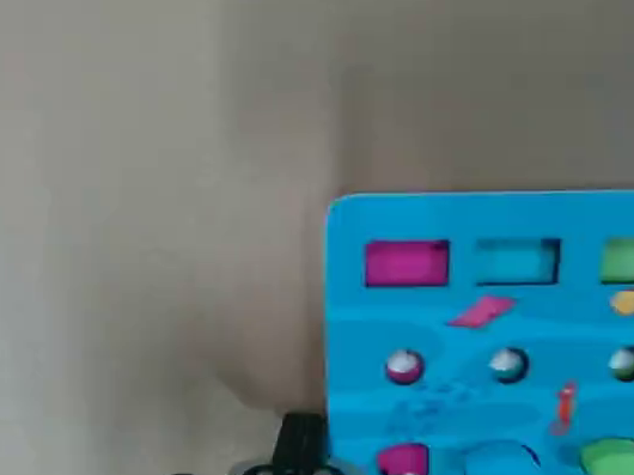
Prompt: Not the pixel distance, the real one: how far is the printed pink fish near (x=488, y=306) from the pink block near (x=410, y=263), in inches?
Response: 1.0 in.

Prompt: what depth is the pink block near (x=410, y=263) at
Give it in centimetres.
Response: 13.5 cm.

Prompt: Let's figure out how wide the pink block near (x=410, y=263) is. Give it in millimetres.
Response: 13 mm.

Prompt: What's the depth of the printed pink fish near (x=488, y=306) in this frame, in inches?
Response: 5.3 in.

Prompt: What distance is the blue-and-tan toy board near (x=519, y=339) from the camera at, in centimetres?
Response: 13.8 cm.

